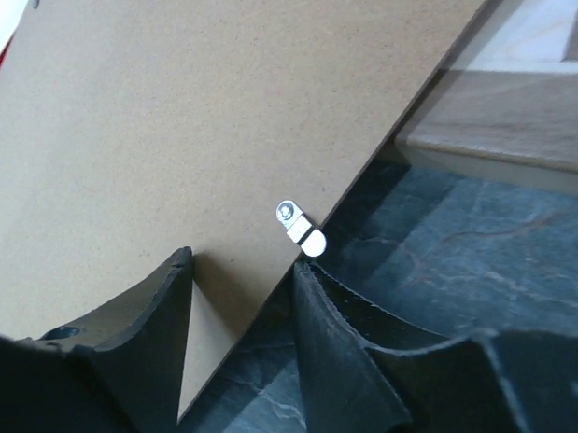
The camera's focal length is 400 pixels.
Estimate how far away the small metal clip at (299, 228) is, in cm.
13.9
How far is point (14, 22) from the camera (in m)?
0.335
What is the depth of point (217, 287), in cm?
15.1
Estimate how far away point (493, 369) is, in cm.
3.3
